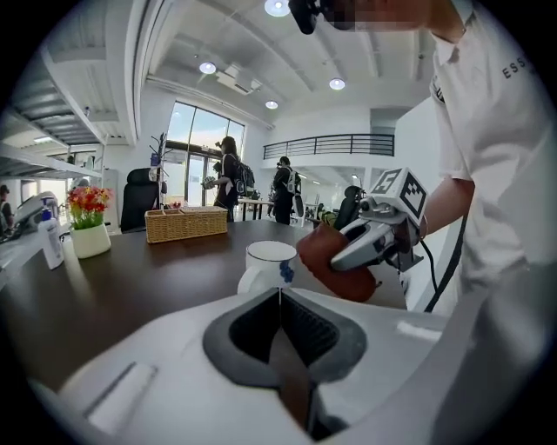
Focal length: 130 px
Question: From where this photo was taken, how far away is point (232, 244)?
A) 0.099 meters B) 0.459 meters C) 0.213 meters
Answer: B) 0.459 meters

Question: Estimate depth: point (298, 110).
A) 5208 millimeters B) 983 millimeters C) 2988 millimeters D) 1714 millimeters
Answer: A) 5208 millimeters

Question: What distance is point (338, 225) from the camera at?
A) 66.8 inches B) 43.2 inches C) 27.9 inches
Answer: A) 66.8 inches

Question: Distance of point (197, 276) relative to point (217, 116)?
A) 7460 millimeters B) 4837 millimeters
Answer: A) 7460 millimeters

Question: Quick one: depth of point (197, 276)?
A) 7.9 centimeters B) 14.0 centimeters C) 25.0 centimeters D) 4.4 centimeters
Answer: C) 25.0 centimeters

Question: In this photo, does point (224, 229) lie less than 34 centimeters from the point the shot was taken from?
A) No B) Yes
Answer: A) No

